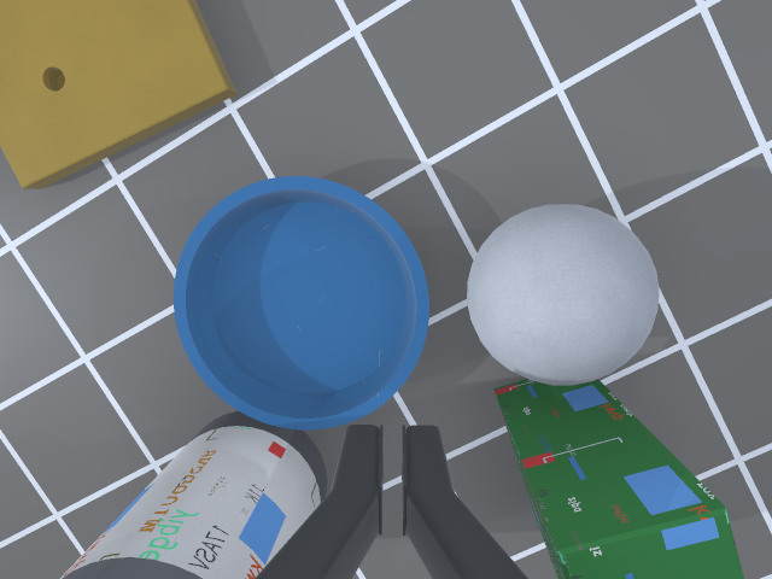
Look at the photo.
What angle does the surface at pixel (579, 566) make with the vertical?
90°

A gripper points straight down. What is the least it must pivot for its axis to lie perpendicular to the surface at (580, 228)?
50°

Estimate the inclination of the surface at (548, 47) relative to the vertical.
90°

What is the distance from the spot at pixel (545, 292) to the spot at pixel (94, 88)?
0.17 meters

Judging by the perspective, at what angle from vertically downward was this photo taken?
11°

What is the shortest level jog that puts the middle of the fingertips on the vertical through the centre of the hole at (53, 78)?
0.16 meters

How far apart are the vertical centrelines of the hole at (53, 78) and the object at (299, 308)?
0.12 meters

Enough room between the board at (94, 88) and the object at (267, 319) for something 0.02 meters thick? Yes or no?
Yes

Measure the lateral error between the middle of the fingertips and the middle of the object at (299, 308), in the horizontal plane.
0.05 meters

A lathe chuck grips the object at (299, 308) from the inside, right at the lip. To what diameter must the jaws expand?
0.08 meters

